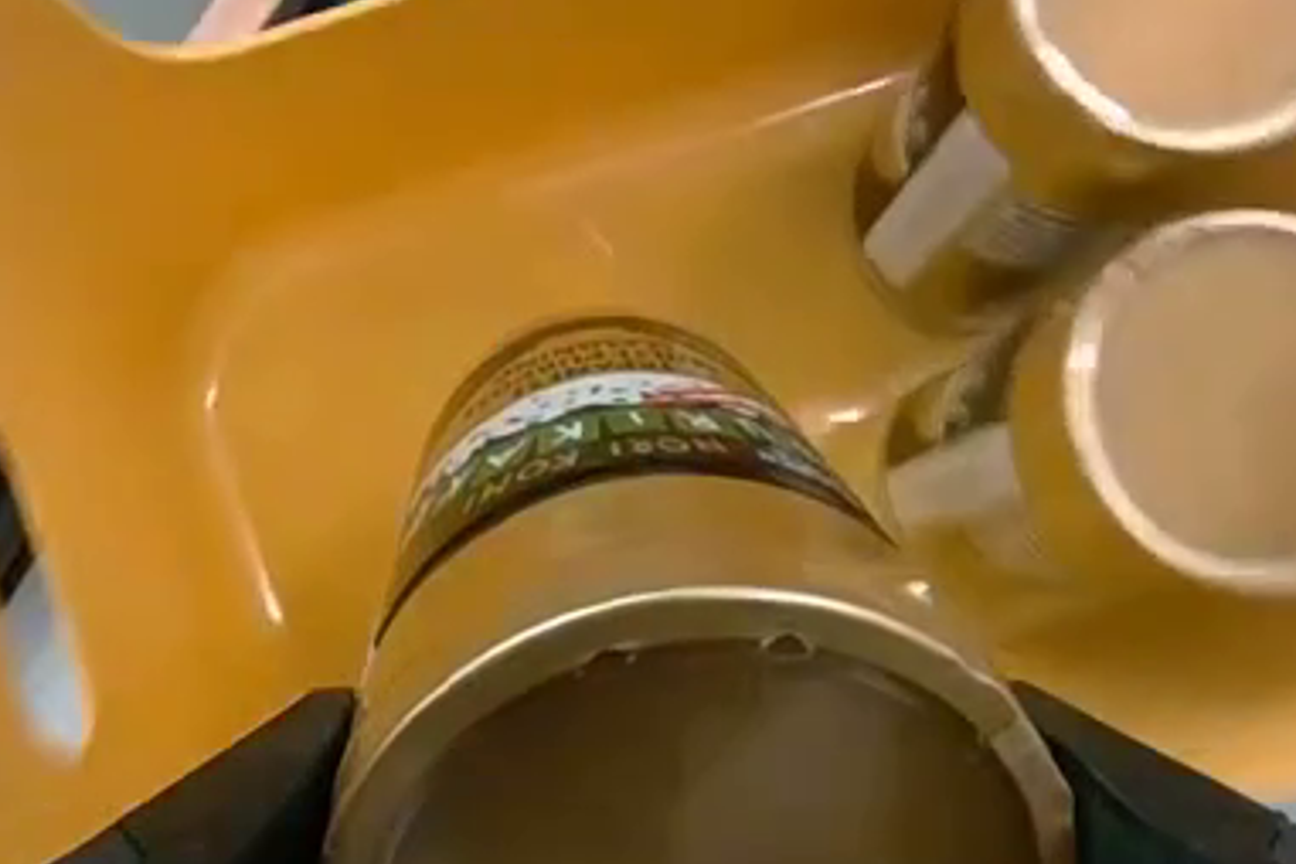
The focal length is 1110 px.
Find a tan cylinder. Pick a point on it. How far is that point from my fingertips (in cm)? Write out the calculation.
Where the fingertips would meet: at (667, 747), depth: about 11.0 cm
Tan cylinder: at (699, 855), depth: about 8.3 cm
Forward = object depth - fingertip depth = 8.3 - 11.0 = -2.7 cm
Right of the fingertips: about 0.0 cm
Down from the fingertips: about 0.4 cm
Straight-line distance = sqrt(forward^2 + right^2 + down^2) = sqrt((-2.7)^2 + 0.0^2 + 0.4^2) = 2.7 cm
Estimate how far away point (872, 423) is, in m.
0.272
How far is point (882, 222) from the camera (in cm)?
24.2
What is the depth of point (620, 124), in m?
0.268
